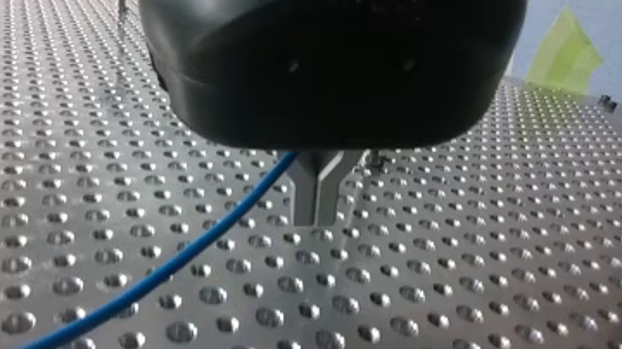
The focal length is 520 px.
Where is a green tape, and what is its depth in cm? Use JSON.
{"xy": [567, 59], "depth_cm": 61.6}
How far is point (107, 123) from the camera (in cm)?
28.9
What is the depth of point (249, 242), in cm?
20.3
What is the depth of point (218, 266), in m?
0.185
